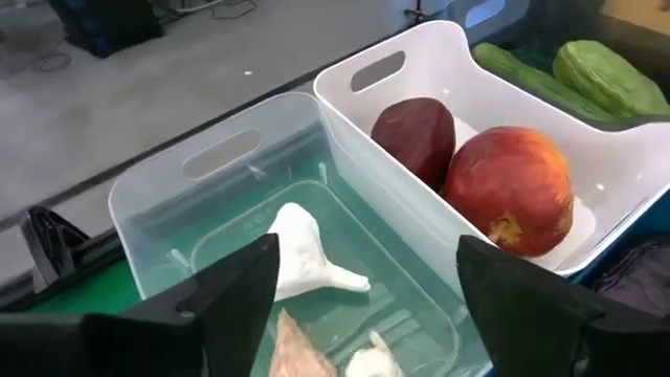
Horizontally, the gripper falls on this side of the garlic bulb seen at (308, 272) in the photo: right
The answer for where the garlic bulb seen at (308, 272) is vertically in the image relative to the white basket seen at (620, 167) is down.
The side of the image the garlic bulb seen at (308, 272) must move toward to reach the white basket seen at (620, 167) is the right.
